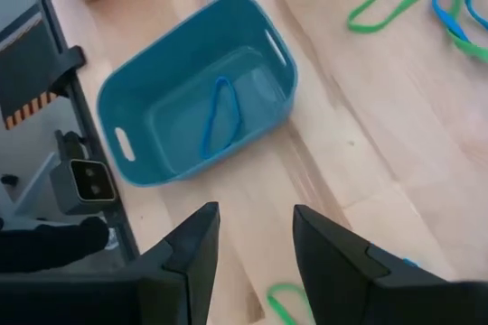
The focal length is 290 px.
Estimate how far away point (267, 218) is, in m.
0.247
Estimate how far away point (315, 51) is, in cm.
25.2
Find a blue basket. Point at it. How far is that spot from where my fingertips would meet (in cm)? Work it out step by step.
Where the fingertips would meet: at (258, 213), depth: about 10.9 cm
Blue basket: at (176, 125), depth: about 28.4 cm
Forward = object depth - fingertip depth = 28.4 - 10.9 = 17.5 cm
Right of the fingertips: about -6.2 cm
Down from the fingertips: about -5.6 cm
Total distance = sqrt(forward^2 + right^2 + down^2) = sqrt(17.5^2 + (-6.2)^2 + (-5.6)^2) = 19.4 cm
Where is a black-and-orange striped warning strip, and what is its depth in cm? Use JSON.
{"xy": [27, 111], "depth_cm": 154.0}
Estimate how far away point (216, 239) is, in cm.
9.1
